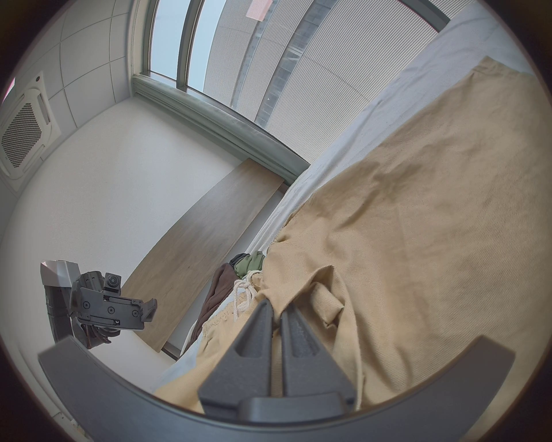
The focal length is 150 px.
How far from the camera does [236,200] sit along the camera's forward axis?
1.056 m

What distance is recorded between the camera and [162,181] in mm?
960

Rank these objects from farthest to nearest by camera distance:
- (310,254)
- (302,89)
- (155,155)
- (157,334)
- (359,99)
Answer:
(155,155) → (302,89) → (359,99) → (157,334) → (310,254)

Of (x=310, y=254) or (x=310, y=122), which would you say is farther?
(x=310, y=122)

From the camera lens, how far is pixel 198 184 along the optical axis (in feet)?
3.483

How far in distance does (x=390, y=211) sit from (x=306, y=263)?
3.30 inches

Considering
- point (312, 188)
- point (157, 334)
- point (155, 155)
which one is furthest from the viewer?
point (155, 155)

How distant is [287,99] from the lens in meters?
0.876

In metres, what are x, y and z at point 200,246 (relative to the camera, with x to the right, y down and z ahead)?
(-0.456, 0.150, 0.839)

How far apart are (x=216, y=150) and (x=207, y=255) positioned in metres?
0.993

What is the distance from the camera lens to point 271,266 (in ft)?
0.534

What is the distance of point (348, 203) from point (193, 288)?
0.874 meters

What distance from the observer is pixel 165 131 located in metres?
1.141

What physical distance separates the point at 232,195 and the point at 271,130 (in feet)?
2.080

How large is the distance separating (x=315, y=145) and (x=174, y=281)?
50.72 inches

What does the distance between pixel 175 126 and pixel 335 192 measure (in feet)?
5.906

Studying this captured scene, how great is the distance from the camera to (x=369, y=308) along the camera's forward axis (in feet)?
0.239

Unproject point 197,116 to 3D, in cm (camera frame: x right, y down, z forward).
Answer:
(-72.2, -96.4, 109.2)

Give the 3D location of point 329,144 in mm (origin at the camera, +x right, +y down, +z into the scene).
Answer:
(376, -545, 938)

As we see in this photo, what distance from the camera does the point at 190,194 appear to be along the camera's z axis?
39.58 inches

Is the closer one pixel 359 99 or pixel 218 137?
pixel 359 99

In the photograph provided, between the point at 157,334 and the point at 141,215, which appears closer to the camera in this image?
the point at 157,334

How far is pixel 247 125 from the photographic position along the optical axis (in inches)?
41.47
